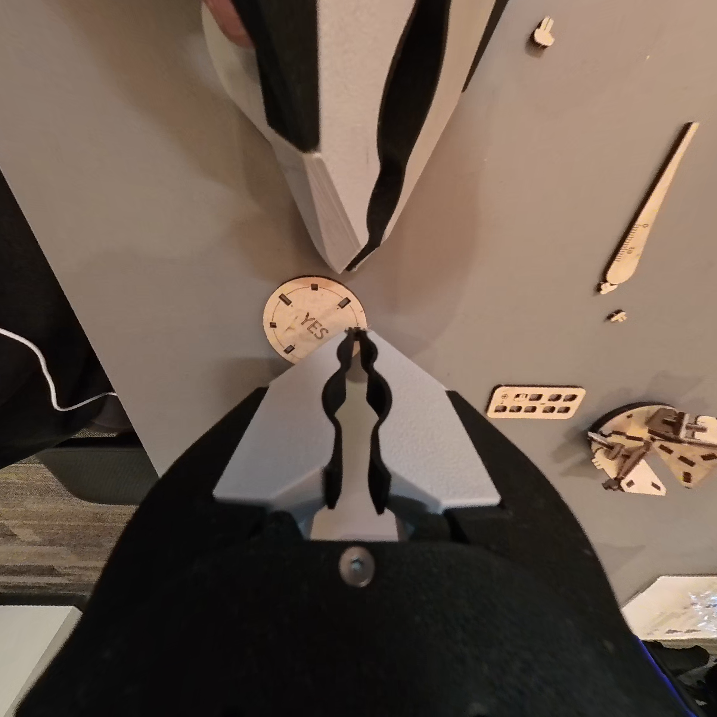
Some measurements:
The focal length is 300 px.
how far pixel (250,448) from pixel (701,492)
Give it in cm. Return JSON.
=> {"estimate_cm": 35.0}
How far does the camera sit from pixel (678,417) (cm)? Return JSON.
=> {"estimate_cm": 16.2}
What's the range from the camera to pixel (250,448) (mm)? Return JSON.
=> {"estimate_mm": 75}
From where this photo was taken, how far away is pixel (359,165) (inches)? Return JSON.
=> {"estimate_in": 2.9}
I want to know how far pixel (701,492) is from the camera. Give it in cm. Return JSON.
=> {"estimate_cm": 23.8}
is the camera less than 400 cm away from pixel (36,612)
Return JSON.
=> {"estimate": true}
